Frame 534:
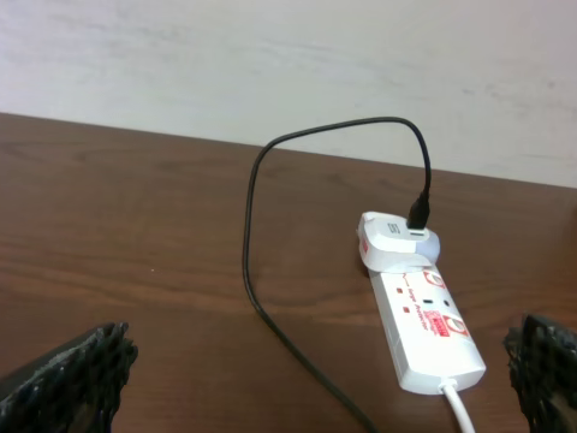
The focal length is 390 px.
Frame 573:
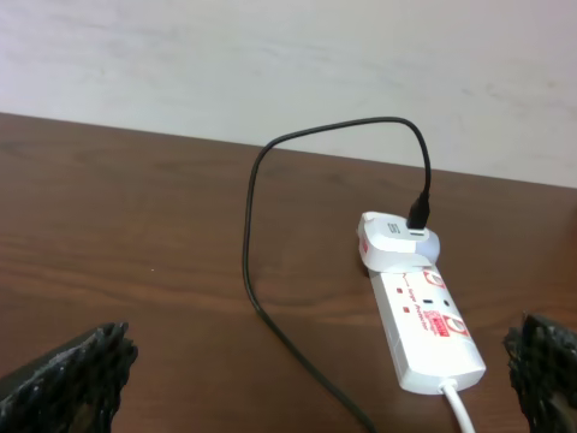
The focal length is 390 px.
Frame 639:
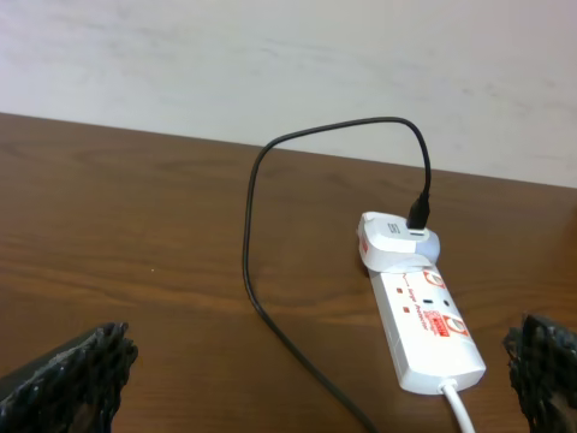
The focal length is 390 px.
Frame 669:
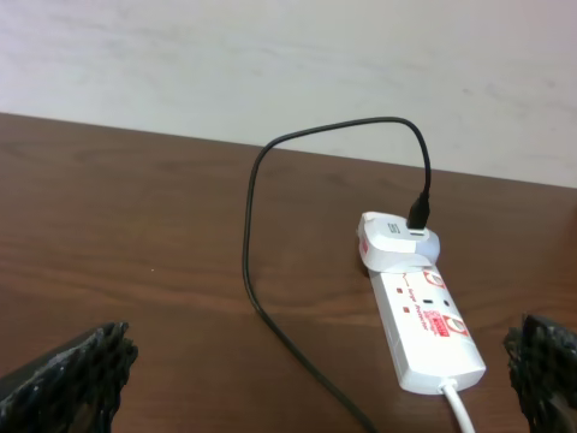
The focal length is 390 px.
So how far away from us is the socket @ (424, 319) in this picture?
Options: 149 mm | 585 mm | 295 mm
295 mm
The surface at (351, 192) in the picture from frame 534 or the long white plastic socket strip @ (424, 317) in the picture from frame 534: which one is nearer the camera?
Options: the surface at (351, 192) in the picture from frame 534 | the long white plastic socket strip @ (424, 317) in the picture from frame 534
the long white plastic socket strip @ (424, 317) in the picture from frame 534
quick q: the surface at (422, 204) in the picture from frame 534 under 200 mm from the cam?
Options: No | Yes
No
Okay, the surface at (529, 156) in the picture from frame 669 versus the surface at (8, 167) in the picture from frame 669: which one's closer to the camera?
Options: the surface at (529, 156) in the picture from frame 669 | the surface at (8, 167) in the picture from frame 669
the surface at (8, 167) in the picture from frame 669
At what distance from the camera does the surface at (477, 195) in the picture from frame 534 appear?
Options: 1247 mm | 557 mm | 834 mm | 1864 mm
557 mm
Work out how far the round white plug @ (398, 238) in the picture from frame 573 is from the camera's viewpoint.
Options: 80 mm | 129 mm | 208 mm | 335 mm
335 mm
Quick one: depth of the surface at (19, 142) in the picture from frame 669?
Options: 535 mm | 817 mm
535 mm
